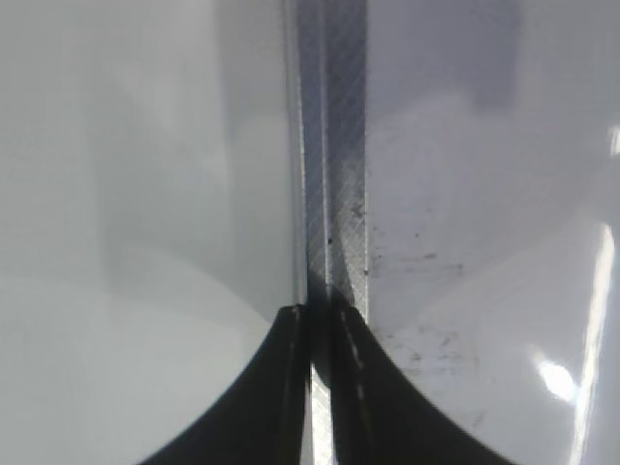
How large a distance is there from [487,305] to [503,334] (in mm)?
11

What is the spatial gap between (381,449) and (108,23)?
9.9 centimetres

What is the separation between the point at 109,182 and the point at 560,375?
0.447ft

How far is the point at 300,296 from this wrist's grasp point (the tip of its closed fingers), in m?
0.016

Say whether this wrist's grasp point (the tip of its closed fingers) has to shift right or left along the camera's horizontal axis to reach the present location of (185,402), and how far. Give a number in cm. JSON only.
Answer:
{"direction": "left", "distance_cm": 3.7}

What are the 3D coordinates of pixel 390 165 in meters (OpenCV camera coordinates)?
(0.020, -0.013, 0.118)

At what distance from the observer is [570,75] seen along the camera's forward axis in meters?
0.118

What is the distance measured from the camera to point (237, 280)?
12.6cm

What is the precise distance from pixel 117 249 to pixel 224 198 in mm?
29

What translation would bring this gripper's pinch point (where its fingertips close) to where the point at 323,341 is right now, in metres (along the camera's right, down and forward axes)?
(0.001, -0.003, 0.005)

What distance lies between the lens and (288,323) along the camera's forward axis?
105 millimetres

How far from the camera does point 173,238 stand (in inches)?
4.71

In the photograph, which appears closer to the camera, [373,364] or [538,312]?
[373,364]

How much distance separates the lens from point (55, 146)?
10.9 centimetres

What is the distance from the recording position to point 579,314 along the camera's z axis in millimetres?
137

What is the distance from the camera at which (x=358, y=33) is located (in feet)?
0.358

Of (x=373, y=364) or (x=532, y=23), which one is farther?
(x=532, y=23)

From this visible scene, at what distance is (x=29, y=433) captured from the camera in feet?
0.417

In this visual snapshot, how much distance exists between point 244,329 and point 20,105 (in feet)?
0.249

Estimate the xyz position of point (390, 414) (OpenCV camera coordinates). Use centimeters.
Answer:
(1.2, 3.0, 7.3)

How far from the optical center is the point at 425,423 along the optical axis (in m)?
0.071

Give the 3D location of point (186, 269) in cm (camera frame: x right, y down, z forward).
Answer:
(-3.2, 1.4, 12.2)

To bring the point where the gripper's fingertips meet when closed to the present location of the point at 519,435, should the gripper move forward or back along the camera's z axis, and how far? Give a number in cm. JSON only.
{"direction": "forward", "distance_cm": 2.6}

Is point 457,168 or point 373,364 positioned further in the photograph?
point 457,168

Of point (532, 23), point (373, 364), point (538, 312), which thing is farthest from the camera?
point (538, 312)

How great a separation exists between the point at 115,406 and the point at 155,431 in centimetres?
1.3

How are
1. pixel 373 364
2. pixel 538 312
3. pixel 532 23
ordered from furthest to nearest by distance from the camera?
pixel 538 312, pixel 532 23, pixel 373 364
